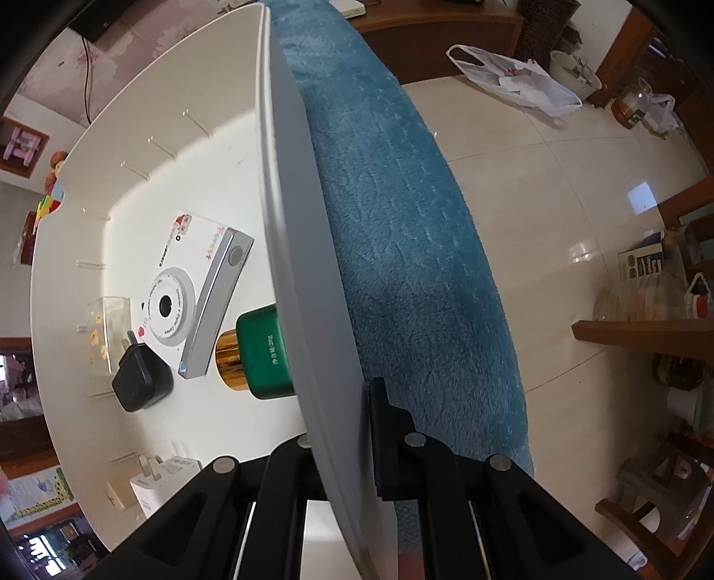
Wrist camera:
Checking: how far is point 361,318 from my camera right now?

The camera is 12.2 cm from point 361,318.

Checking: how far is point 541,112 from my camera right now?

The camera is 69.8 cm from point 541,112.

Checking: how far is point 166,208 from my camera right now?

The camera is 15.7 cm from point 166,208.

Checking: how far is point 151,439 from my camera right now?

The camera is 14.9 cm from point 151,439.

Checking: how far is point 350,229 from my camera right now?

The camera is 12.4 cm from point 350,229.

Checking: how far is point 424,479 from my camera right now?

The camera is 6.0 cm from point 424,479.

